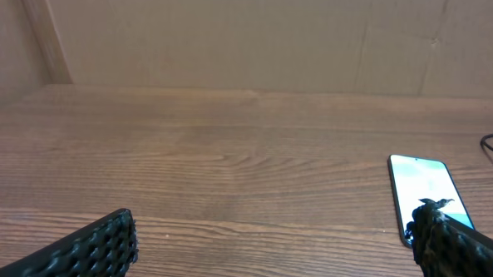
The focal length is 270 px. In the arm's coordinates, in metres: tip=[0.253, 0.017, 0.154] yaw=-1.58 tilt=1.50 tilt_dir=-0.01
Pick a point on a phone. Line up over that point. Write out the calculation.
Phone: pixel (420, 175)
Spot straight below the gripper: below the picture
Offset right in the picture ≈ 0.210 m
Offset up in the picture ≈ 0.212 m
Picture right, in the arm's axes = (cos(yaw), sin(yaw)) = (cos(-1.58), sin(-1.58)) = (-0.009, -1.000)
Picture up, in the arm's axes = (-sin(yaw), cos(yaw)) = (1.000, -0.009)
Move = offset right × picture right + offset up × picture up = 0.210 × (-0.009, -1.000) + 0.212 × (1.000, -0.009) = (0.210, -0.212) m
Target = tip + move = (0.253, 0.017) + (0.210, -0.212) = (0.463, -0.195) m
Distance to move = √(0.210² + (-0.212)²) = 0.298 m
Lined up already (within 0.02 m)? 0.298 ≥ 0.02, so no
